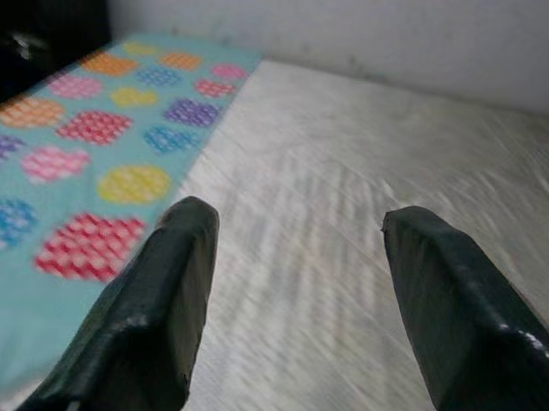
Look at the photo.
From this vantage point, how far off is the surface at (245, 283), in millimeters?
around 557 millimeters
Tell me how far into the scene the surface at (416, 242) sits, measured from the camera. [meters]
around 0.083 meters
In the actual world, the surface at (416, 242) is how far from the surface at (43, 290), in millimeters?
around 554 millimeters
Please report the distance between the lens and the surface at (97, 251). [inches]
around 22.0 inches
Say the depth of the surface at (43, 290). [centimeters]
around 49.3 centimeters
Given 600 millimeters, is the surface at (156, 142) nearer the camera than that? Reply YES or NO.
NO
